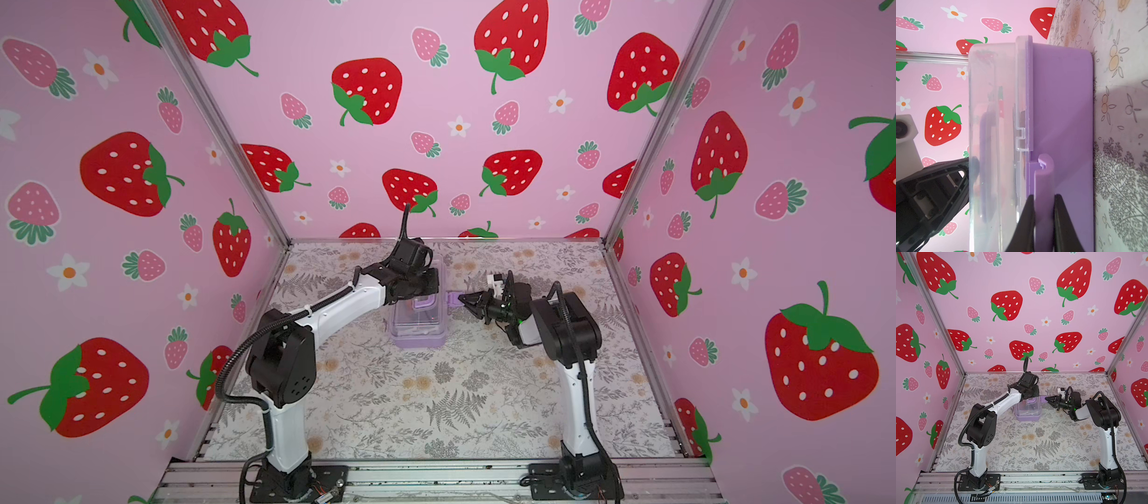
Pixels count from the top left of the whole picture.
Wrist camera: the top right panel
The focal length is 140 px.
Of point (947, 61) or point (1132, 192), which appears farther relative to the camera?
point (947, 61)

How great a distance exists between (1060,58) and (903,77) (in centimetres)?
86.6

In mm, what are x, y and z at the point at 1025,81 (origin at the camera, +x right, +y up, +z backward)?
(4, 38, -129)

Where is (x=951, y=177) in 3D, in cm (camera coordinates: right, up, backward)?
(-8.9, -6.3, -20.2)

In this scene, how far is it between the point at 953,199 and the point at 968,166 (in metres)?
0.039

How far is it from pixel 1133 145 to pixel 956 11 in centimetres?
55.0

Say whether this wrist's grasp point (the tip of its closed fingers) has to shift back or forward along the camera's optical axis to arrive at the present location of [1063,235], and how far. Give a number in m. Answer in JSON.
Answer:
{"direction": "back", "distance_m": 0.034}

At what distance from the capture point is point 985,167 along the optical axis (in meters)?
0.150

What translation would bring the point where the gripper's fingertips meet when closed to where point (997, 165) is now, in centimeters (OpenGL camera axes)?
(-3.8, 1.2, -5.3)

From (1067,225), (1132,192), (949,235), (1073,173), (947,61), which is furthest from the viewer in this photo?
(949,235)

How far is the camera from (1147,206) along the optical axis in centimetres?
7.6

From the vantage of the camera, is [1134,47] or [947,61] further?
[947,61]

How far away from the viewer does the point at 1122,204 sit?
0.099 meters

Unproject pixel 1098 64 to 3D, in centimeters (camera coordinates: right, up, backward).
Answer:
(7.7, 5.9, -13.1)

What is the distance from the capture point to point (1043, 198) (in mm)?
76

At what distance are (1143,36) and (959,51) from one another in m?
0.754

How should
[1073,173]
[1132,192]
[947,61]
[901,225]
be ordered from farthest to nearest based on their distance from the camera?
1. [947,61]
2. [901,225]
3. [1073,173]
4. [1132,192]

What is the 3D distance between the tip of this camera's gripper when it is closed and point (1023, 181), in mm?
42

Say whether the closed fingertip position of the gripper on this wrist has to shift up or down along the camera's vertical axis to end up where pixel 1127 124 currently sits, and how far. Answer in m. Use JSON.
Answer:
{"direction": "up", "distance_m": 0.050}

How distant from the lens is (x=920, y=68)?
755mm

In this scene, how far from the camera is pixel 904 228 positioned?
0.170m

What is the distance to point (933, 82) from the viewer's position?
0.757m

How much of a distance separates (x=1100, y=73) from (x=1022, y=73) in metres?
0.077

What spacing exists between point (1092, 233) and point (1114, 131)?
0.358 ft

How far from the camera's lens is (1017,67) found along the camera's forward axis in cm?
13.1

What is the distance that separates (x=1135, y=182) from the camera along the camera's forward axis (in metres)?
0.086
